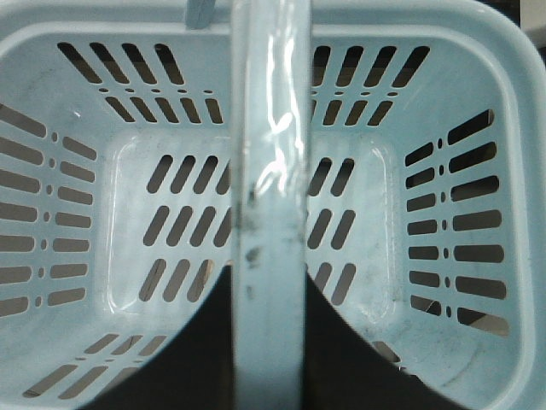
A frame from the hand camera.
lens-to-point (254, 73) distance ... 0.081 meters
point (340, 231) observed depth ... 0.328 meters
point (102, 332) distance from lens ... 0.305 meters
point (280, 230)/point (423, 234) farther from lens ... point (423, 234)
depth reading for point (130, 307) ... 0.326 meters
